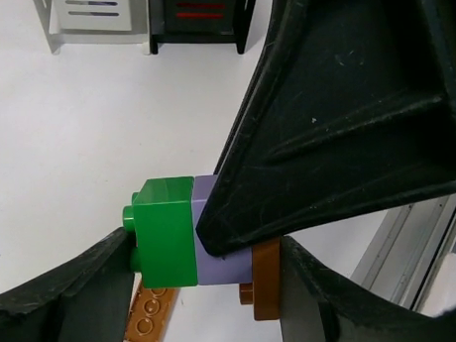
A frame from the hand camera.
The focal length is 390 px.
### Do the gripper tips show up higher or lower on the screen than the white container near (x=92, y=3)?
lower

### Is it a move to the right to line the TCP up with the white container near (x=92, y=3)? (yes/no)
no

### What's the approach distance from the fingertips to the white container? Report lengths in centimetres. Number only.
31.4

